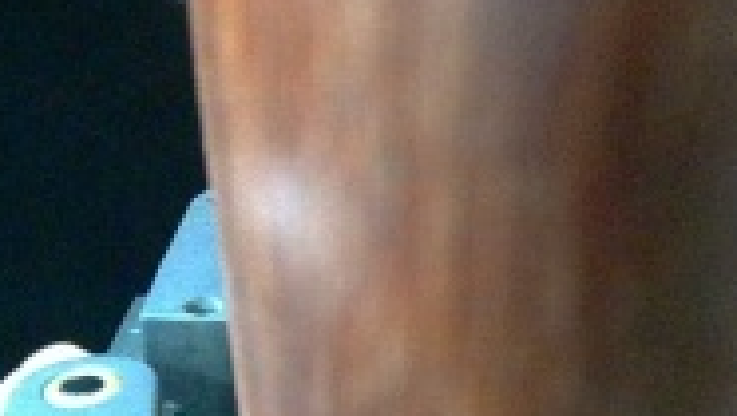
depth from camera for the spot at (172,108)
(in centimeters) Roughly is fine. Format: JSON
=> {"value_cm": 122}
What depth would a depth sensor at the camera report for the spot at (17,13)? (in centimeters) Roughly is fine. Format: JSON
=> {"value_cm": 111}
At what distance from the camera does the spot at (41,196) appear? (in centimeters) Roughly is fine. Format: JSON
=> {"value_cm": 119}
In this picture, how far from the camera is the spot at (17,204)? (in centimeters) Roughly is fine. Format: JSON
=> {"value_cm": 119}
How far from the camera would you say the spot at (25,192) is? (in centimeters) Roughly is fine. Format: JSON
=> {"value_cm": 119}
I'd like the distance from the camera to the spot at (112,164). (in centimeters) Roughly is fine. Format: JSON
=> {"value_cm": 121}
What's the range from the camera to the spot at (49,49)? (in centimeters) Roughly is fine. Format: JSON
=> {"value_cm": 114}
